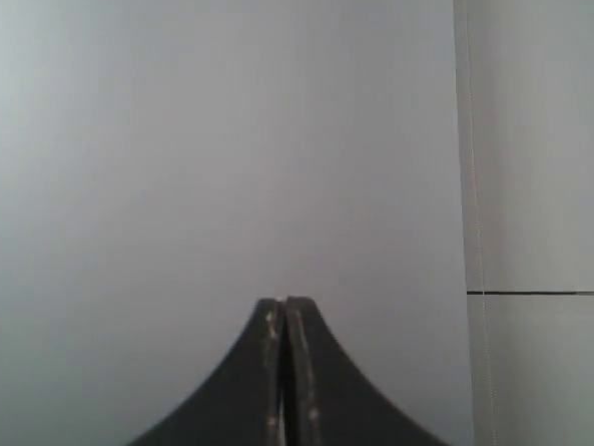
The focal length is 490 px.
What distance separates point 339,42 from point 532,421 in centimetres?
63.1

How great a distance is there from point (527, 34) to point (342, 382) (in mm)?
788

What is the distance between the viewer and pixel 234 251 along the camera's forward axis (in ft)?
1.911

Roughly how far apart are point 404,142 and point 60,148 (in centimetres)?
41.4

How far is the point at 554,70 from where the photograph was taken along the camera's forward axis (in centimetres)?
72.7

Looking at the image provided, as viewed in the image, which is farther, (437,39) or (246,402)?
(437,39)

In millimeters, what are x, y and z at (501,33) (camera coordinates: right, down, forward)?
(303, -281, 733)

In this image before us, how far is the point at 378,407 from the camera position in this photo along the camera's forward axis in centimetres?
7.9

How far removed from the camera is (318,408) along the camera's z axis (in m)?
0.073

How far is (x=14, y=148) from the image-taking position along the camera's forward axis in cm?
55.7

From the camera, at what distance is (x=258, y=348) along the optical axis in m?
0.091

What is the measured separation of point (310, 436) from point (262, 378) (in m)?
0.016

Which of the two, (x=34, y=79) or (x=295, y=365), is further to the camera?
(x=34, y=79)

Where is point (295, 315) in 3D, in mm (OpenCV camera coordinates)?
(0, 20, 106)

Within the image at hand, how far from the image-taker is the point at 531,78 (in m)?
0.731

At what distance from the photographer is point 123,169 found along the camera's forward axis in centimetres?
57.1

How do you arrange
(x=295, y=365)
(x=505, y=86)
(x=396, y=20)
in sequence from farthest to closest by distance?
(x=505, y=86), (x=396, y=20), (x=295, y=365)

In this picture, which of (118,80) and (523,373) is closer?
(118,80)

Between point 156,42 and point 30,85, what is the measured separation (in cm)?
15.3

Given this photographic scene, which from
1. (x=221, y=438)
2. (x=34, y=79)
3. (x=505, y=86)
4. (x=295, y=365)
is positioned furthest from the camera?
(x=505, y=86)

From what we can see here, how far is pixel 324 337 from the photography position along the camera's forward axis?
0.311 feet

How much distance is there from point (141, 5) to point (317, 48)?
0.222m

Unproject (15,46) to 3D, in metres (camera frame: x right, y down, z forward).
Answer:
(-0.329, -0.206, 0.569)
